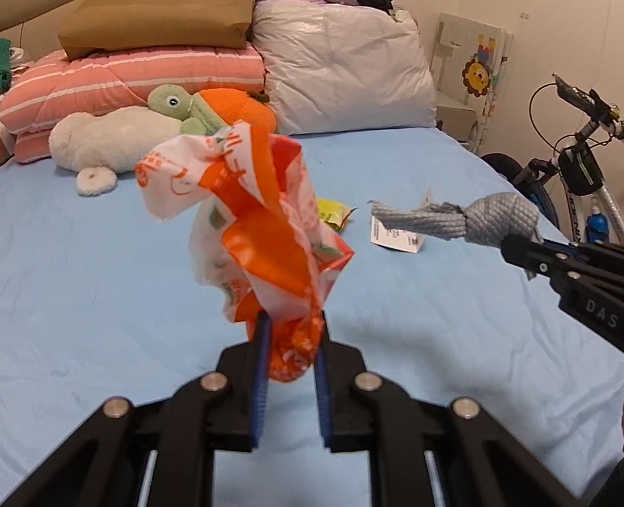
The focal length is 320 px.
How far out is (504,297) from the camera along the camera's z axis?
1.249ft

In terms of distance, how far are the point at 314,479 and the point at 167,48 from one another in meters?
0.732

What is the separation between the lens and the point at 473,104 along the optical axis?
1217mm

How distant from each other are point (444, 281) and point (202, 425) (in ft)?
1.254

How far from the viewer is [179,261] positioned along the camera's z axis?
36.0 cm

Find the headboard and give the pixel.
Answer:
(29, 0)

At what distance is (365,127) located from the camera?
70.7 centimetres

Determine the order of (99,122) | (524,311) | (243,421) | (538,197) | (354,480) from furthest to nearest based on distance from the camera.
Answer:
(538,197) → (99,122) → (524,311) → (354,480) → (243,421)

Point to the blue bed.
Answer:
(3, 276)

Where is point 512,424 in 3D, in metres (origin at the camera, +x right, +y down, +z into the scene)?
(0.209, 0.177, 0.249)

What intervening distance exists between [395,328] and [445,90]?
145.0cm

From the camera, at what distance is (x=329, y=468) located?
0.219 metres

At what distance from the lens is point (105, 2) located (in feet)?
1.376

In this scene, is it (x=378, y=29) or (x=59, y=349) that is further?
(x=378, y=29)

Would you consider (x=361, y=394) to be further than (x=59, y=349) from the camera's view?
No

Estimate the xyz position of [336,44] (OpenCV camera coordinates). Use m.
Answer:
(0.057, -0.435, 0.566)

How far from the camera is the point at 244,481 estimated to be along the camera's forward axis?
20.1 cm

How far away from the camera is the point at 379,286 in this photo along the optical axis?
1.225 ft

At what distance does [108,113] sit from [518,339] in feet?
2.539
